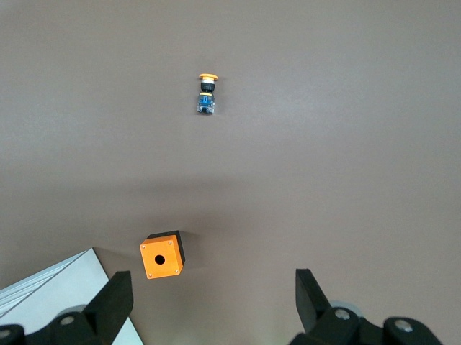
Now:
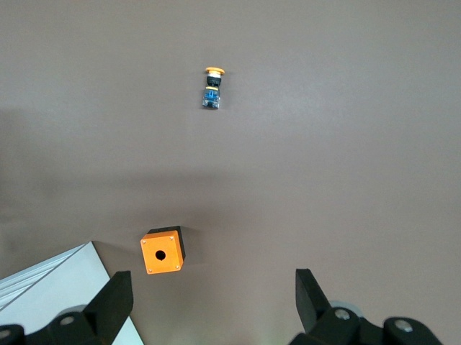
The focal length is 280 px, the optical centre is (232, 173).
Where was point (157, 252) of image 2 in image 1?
[156, 257]
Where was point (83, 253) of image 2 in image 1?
[84, 260]
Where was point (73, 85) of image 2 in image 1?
[71, 95]
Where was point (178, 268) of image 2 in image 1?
[178, 272]
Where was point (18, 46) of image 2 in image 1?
[18, 59]
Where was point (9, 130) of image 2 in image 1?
[10, 141]
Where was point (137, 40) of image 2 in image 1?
[132, 50]
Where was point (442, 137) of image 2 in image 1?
[436, 135]
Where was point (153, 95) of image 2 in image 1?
[149, 102]
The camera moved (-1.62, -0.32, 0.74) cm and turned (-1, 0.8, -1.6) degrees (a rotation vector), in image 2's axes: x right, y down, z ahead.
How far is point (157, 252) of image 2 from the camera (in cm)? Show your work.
Match in image 1: (156, 257)
Lens distortion: small
With the camera's turn undone = (156, 257) rotated by (1, -0.8, 1.6) degrees = (150, 250)
Shift in x = 150 − 157 = -7 px, too small to triangulate
Depth by eye ≈ 57.8 cm
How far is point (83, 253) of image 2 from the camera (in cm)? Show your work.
Match in image 1: (84, 260)
Lens distortion: small
With the camera's turn undone = (84, 260) rotated by (1, -0.8, 1.6) degrees = (77, 251)
Shift in x = 77 − 83 = -6 px, too small to triangulate
Depth by eye ≈ 59.1 cm
